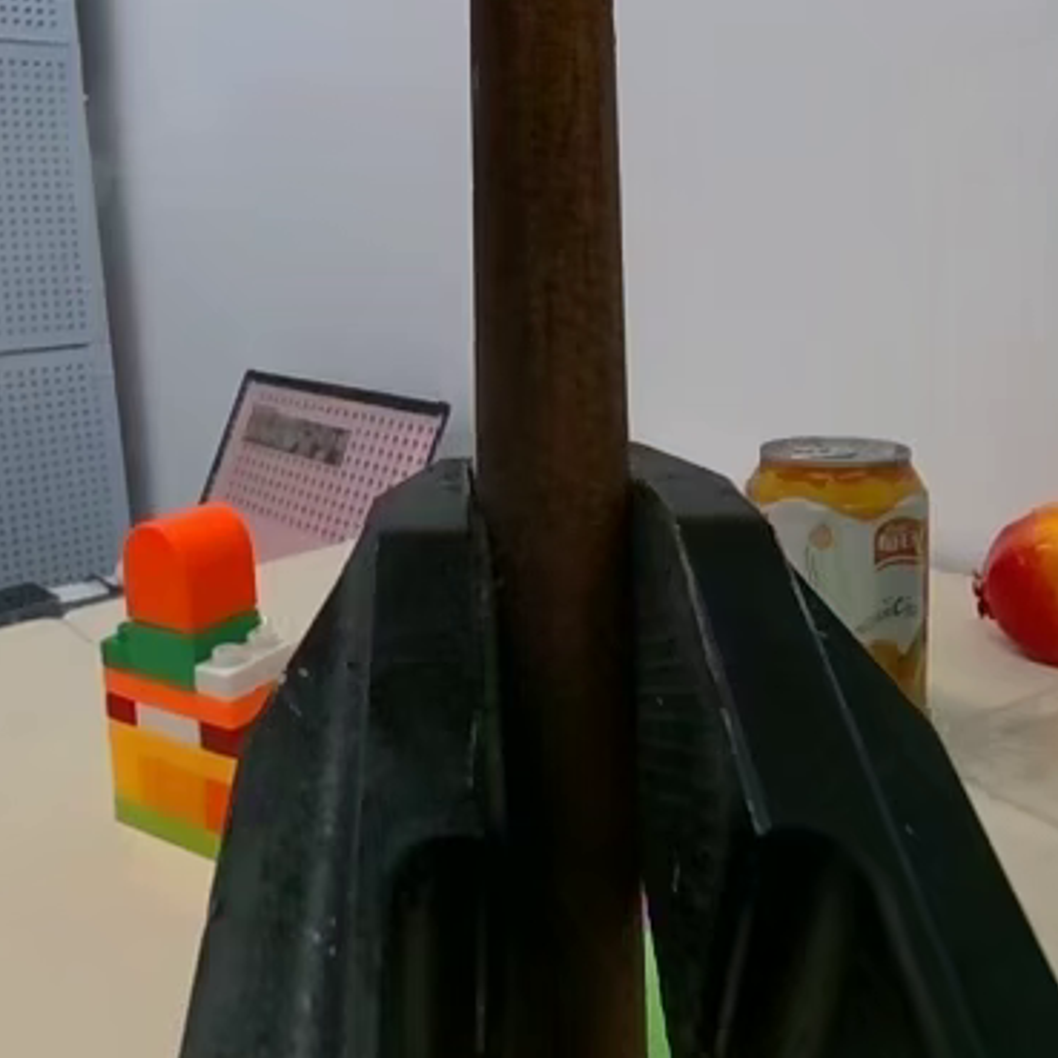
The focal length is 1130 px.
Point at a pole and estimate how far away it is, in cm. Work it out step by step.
Location: (543, 50)
Edge pixels: (477, 389), (623, 385)
Apparent size = sqrt((623 - 477)^2 + (389 - 385)^2) = 146 px
Real size ≈ 1.1 cm
Depth = focal length * real size / apparent size = 1130 * 1.1 / 146 = 8.5 cm
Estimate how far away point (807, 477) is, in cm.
39.1
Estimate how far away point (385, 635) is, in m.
0.068
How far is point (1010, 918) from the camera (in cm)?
5.7
